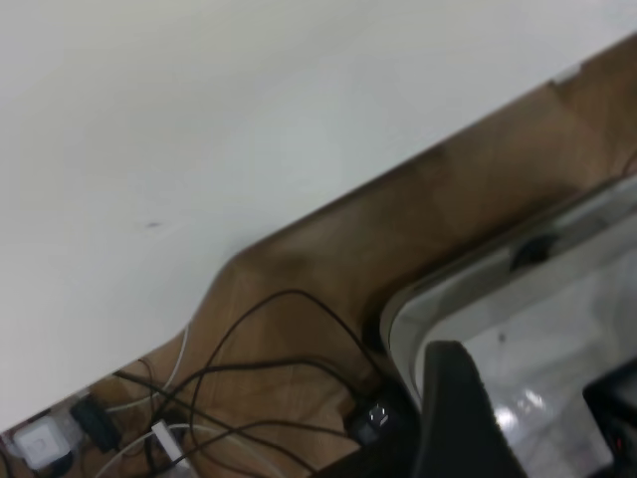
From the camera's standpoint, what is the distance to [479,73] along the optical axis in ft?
1.08

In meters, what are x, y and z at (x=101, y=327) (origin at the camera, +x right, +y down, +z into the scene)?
(-0.115, 0.042, 0.314)

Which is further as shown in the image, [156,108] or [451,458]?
[156,108]

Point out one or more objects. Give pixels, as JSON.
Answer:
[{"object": "small white adapter", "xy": [37, 442]}, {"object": "clear plastic container", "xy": [518, 330]}, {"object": "brown wooden floor", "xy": [329, 268]}]

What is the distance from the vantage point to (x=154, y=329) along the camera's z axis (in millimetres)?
316

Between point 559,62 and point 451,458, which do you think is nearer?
point 451,458

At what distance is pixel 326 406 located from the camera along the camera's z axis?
0.82m

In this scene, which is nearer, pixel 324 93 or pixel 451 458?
pixel 451 458

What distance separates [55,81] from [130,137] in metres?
0.05

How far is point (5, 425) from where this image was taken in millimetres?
312

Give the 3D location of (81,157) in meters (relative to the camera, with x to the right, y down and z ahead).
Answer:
(-0.125, -0.045, 0.315)

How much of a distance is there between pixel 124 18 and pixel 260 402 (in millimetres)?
601

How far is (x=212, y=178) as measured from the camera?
319 mm

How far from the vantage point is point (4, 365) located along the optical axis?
310mm

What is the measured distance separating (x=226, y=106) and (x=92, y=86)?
0.224 feet

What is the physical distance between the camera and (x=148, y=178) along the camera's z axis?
31.7 centimetres

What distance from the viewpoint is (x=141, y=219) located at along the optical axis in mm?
317

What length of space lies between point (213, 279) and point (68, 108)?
0.11m
